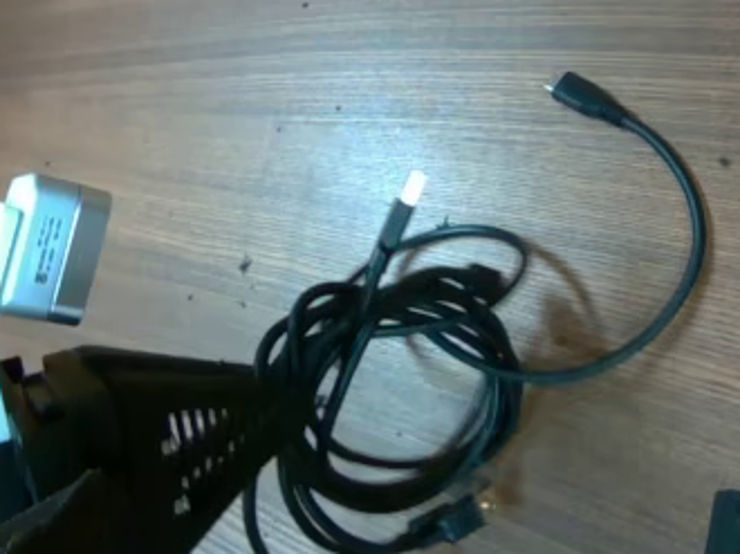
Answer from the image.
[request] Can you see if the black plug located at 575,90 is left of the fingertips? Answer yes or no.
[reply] no
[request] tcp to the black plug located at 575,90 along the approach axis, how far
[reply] approx. 0.29m
